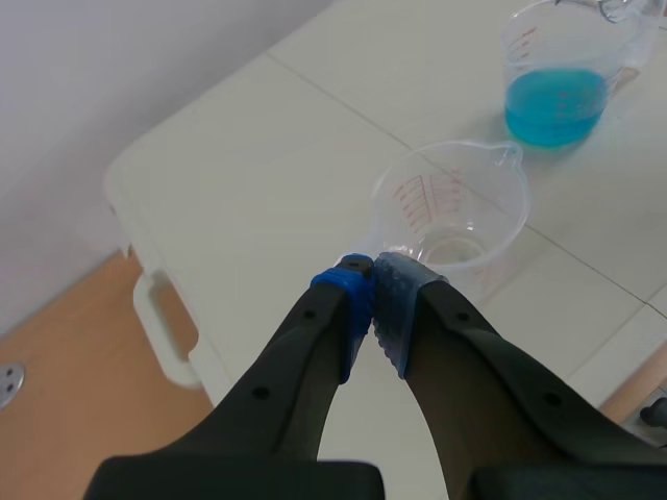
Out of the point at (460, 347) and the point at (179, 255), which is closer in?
Weighing the point at (460, 347) against the point at (179, 255) for camera distance, the nearer is the point at (460, 347).
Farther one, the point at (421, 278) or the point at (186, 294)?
Checking the point at (421, 278) against the point at (186, 294), the farther from the camera turns out to be the point at (186, 294).
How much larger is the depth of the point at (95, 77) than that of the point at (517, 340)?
From the viewpoint, the point at (95, 77) is farther than the point at (517, 340) by approximately 31.2 centimetres.
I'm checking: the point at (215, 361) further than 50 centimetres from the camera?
nope
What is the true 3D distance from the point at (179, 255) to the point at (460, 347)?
Measured in 3D, the distance from the point at (179, 255) to the point at (460, 347) is 37.4 centimetres.
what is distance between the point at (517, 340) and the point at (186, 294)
From the point at (517, 340) to the point at (186, 294) it is 27.7 centimetres.
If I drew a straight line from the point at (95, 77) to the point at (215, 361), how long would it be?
Taking depth into account, the point at (95, 77) and the point at (215, 361) are 50.4 centimetres apart.
